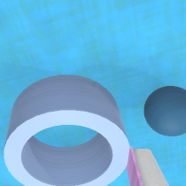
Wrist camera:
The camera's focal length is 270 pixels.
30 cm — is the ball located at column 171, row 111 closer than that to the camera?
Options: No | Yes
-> Yes
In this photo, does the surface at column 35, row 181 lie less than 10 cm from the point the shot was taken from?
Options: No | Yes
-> No
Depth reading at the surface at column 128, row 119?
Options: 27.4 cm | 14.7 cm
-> 27.4 cm
